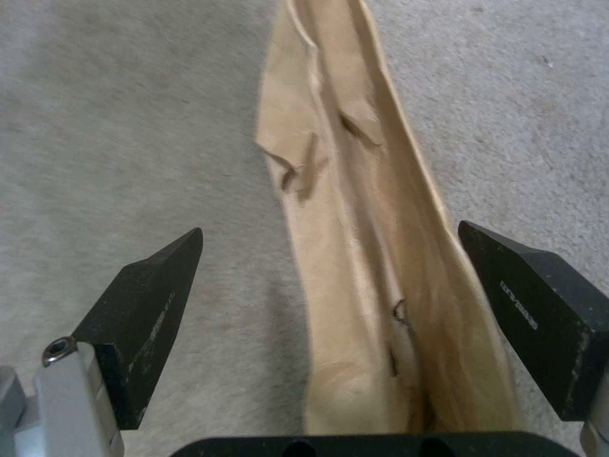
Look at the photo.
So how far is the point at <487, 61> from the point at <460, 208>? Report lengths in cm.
8.2 cm

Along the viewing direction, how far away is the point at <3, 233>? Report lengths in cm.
17.3 cm

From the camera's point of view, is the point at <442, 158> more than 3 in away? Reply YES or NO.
YES

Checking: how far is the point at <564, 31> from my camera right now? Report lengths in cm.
19.5 cm

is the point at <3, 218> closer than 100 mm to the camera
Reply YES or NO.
NO

